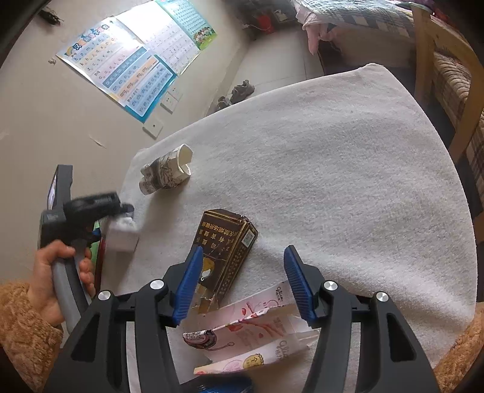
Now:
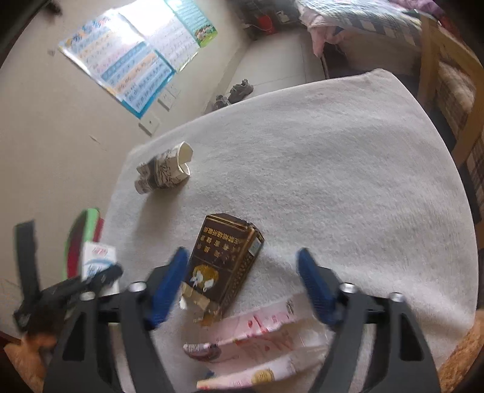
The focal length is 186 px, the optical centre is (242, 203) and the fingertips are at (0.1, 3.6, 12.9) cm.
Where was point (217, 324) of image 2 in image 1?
[215, 312]
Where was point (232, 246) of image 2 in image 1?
[227, 238]
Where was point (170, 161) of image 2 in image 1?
[171, 162]
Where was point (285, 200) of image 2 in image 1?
[278, 194]
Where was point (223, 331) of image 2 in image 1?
[220, 319]
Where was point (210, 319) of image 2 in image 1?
[207, 306]
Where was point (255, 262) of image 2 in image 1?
[249, 253]
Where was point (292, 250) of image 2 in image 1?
[284, 241]
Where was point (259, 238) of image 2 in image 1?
[253, 230]
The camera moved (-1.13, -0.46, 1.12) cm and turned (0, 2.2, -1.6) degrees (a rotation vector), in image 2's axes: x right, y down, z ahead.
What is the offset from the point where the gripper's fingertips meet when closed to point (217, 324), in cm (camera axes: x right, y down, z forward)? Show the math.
In image 1: (215, 312)
Lens distortion: too large to triangulate
Depth ≈ 11.8 cm
Right of the camera ≈ -1.9 cm
Down from the camera ≈ 9.1 cm
Offset = (right, down, depth) - fingertips = (-1.9, 9.1, 11.8) - (0.1, 3.6, 12.9) = (-2.0, 5.5, -1.1) cm
Would closing now pinch that exact spot? no
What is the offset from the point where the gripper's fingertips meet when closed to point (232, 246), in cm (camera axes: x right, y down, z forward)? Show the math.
In image 1: (227, 238)
Lens distortion: small
Corrected for the turn = (227, 238) rotated by (0, -2.2, 1.6) degrees = (219, 238)
Disparity in x = 219 - 232 = -13 px
Pixels from centre = 219 - 242 = -23 px
Depth = (focal length * move right - pixels from centre * move ahead) / disparity = (186 * (-1.13) - (-23) * 1.12) / (-13) = (-210.18 - (-25.76)) / (-13) = -184.42 / (-13) = 14.2 cm
Right of the camera = (x - centre x) * depth / focal length = (232 - 242) * 14.2 / 186 = -0.8 cm
Down from the camera = (y - centre y) * depth / focal length = (246 - 203) * 14.2 / 186 = 3.3 cm
Offset = (right, down, depth) - fingertips = (-0.8, 3.3, 14.2) - (0.1, 3.6, 12.9) = (-0.9, -0.3, 1.3) cm
Would closing now pinch that exact spot? maybe
